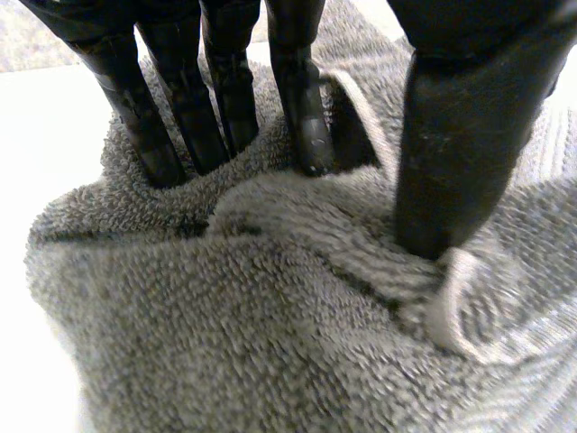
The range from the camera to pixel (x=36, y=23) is 506 millimeters.
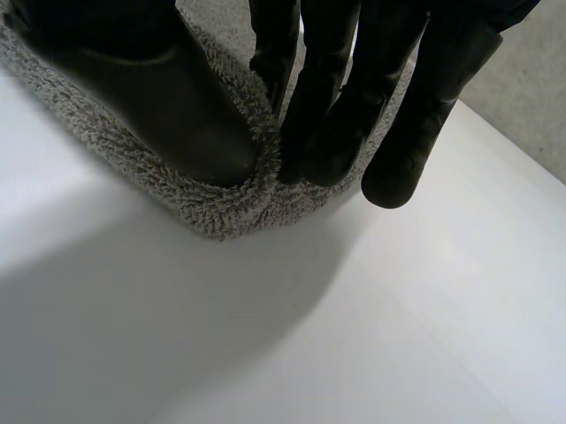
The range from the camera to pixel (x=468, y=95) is 583 millimeters.
